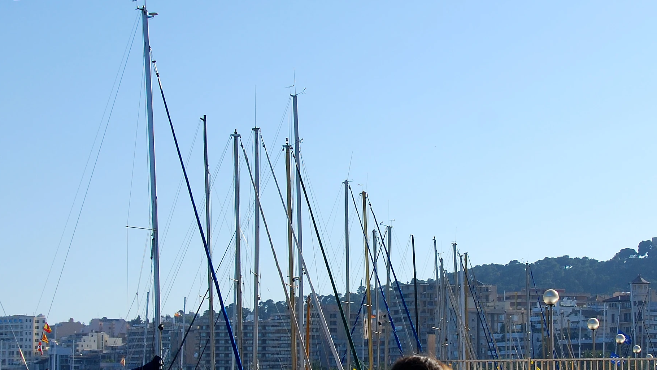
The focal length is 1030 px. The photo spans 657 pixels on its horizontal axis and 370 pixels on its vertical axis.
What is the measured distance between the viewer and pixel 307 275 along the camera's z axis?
33773 millimetres

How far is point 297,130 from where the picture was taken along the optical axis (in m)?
34.7

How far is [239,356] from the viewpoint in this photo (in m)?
28.1

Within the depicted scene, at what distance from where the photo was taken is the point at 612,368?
1669cm

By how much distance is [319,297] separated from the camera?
33733mm

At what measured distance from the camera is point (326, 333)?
30.4 meters

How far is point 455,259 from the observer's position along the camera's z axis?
173 ft

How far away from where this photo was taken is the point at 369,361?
113 feet

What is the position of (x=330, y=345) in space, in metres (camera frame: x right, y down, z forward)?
(0.06, 4.85, 30.93)

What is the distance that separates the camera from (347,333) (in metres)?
26.0
